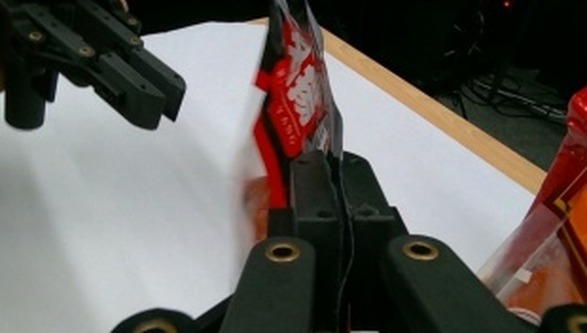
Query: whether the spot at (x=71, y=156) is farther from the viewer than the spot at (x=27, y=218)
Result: yes
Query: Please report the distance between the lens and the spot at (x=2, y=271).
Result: 31.2 centimeters
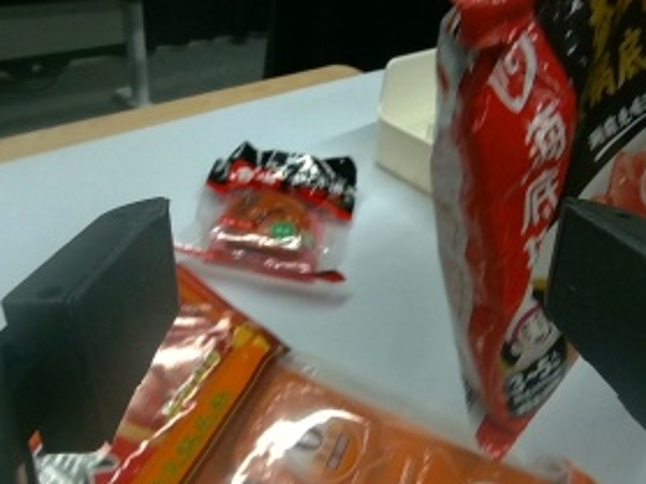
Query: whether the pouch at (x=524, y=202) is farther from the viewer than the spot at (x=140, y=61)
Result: no
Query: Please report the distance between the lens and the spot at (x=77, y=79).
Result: 203.6 centimeters
